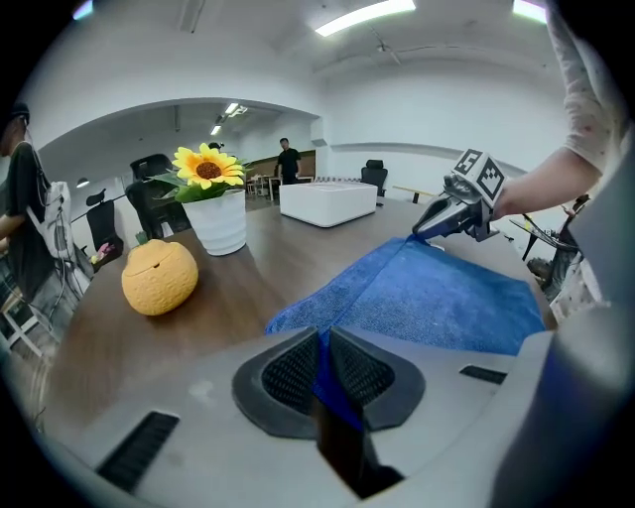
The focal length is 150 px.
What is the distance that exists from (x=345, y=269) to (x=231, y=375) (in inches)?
7.00

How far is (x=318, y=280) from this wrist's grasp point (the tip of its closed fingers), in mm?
80

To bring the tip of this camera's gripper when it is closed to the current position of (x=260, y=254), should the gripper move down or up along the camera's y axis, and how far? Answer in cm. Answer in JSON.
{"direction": "up", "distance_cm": 5.3}

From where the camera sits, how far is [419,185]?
2.201 m

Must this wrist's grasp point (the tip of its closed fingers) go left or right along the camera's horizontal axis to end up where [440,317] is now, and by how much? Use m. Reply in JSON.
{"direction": "right", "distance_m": 0.115}

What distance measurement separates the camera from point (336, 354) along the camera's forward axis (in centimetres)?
9.6

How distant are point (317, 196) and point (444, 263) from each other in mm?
278

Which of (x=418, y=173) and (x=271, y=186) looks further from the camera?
(x=271, y=186)

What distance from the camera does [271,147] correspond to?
3993 mm

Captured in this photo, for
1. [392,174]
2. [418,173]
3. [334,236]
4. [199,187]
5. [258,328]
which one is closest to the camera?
[258,328]

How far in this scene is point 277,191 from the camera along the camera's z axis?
4.528 m

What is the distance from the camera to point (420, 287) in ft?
0.531

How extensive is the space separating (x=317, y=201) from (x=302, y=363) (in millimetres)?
306

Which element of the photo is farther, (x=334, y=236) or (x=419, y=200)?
(x=419, y=200)

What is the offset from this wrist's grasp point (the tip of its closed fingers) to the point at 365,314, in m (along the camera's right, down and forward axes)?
(0.035, 0.004, 0.024)

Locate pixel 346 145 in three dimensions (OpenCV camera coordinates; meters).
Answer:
(0.553, -2.307, 2.747)

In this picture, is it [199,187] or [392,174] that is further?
[392,174]

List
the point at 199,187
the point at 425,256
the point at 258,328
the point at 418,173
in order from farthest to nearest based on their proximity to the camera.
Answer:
the point at 418,173 > the point at 425,256 > the point at 199,187 > the point at 258,328

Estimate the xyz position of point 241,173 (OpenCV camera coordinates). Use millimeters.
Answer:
(-117, -120, 191)

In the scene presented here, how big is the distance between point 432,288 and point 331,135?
12.156ft

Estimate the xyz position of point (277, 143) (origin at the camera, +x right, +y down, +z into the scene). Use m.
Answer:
(-1.295, -3.319, 3.800)

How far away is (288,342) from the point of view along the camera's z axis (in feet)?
0.266

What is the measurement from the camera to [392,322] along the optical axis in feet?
0.405

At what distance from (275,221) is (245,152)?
6.524 m

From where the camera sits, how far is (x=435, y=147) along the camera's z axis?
69.26 inches

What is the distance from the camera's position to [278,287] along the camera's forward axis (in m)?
0.175

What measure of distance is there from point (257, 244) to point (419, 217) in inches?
19.91
